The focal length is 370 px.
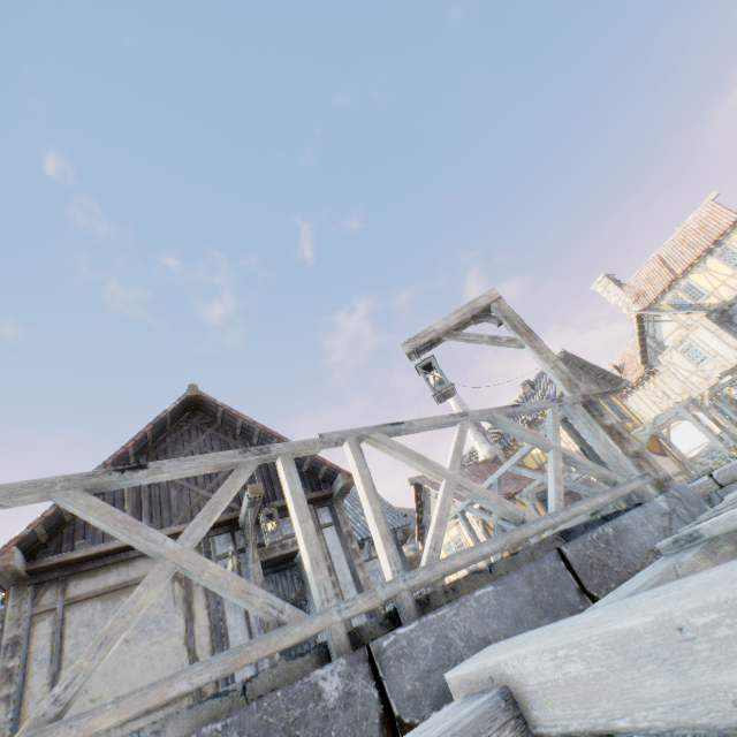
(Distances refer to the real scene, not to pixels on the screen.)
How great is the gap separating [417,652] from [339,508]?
7.24m

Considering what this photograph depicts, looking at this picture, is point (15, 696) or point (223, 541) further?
point (223, 541)

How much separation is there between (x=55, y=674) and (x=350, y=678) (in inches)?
262

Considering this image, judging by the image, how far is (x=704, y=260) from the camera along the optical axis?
22.4 m

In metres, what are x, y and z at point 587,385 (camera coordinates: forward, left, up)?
(21.55, -12.83, -0.98)

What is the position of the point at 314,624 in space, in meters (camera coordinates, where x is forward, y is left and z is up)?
(1.72, 0.25, -1.20)

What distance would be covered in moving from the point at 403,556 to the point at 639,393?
23141mm

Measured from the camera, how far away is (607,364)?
30.5m

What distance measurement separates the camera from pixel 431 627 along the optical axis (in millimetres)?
1830

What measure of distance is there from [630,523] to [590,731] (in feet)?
7.94

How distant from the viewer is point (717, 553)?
1822 millimetres

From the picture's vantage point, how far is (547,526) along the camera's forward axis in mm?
2586

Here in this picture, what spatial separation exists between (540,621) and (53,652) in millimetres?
7261

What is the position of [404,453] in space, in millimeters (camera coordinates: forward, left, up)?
(2623, -258, -602)

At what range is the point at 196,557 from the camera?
1.75 metres

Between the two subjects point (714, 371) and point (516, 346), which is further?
point (714, 371)

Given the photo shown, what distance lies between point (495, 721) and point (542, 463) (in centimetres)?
2191

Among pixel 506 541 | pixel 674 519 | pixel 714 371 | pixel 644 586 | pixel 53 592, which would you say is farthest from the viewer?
pixel 714 371

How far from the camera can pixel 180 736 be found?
141 centimetres

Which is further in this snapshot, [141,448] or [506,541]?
[141,448]

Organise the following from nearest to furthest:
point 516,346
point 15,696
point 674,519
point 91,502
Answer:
point 91,502, point 674,519, point 516,346, point 15,696

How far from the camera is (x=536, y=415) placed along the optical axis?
20.2 m

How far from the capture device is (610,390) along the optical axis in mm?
22016
